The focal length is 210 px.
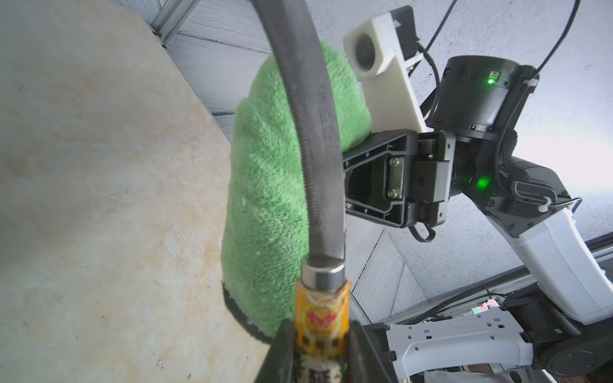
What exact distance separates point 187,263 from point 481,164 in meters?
0.366

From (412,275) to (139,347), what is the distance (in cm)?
66.1

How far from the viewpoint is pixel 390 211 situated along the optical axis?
0.151m

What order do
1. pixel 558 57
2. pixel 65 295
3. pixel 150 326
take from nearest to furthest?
1. pixel 65 295
2. pixel 150 326
3. pixel 558 57

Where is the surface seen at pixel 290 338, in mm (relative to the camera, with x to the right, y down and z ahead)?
(-8, 46, 78)

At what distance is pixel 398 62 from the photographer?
0.144 metres

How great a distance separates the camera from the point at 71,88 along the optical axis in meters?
0.271

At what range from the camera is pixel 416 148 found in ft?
0.490

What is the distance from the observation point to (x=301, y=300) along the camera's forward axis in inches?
2.66

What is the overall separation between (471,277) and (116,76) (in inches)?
35.84

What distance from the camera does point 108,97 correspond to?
12.15 inches

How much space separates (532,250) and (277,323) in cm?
27.7

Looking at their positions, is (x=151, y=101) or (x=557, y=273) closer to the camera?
(x=557, y=273)

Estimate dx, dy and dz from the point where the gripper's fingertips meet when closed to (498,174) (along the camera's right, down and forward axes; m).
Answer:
(0.172, -0.075, 0.104)

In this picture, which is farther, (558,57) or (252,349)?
(558,57)

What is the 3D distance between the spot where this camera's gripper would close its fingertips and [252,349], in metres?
0.290

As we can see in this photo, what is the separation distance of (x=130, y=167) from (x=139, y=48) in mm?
277

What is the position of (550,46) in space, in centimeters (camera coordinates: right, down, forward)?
(46.3, -28.9, 42.0)

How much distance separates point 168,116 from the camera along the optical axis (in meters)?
0.393

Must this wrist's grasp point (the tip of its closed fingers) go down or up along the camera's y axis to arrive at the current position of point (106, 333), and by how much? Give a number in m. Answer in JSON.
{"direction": "down", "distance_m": 0.062}

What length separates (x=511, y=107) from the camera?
185mm

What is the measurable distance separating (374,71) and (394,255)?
0.591 metres

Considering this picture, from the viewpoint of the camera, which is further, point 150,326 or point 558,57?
point 558,57

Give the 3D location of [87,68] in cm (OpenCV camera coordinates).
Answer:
(-31.9, -17.7, 30.1)

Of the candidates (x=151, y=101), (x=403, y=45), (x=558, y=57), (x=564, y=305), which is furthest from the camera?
(x=558, y=57)

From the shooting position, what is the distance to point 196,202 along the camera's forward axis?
1.166 feet

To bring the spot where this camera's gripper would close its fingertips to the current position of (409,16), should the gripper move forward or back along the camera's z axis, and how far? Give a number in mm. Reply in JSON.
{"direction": "forward", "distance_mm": 50}
